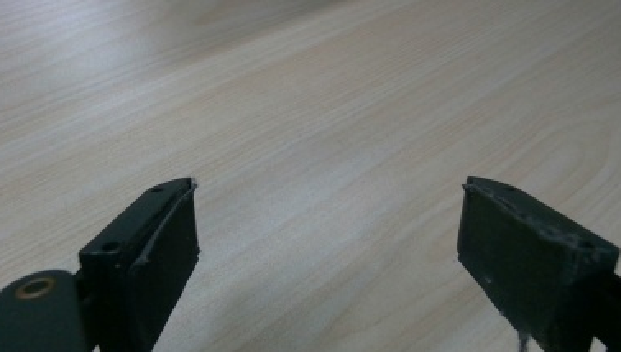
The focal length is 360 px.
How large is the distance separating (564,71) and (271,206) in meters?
0.191

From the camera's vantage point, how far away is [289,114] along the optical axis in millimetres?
174

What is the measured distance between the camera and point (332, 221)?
0.481ft

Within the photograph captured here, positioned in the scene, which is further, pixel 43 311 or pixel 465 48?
pixel 465 48

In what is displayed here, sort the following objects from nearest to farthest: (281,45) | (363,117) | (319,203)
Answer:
(319,203) < (363,117) < (281,45)

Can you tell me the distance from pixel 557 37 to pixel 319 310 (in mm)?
229

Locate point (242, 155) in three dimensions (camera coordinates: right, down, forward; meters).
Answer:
(-0.031, -0.009, 0.159)

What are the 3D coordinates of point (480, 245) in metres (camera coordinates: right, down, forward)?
(0.041, 0.017, 0.087)

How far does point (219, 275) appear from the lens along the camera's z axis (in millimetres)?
131

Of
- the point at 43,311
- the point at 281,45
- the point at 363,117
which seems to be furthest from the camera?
the point at 281,45

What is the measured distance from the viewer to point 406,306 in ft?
0.431

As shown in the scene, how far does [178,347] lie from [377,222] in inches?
3.39

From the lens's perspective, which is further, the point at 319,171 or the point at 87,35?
the point at 87,35

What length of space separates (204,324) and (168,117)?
96 mm

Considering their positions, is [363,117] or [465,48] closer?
[363,117]

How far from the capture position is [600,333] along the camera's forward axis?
64 mm

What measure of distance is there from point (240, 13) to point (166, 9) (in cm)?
4.4

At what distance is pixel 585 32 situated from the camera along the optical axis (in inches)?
9.20

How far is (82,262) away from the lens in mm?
63

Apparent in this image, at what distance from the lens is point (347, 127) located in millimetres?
173

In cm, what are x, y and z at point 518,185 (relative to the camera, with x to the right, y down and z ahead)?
(9.5, 0.4, 16.4)

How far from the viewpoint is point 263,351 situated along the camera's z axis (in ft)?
0.392

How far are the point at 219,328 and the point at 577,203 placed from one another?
0.528 feet
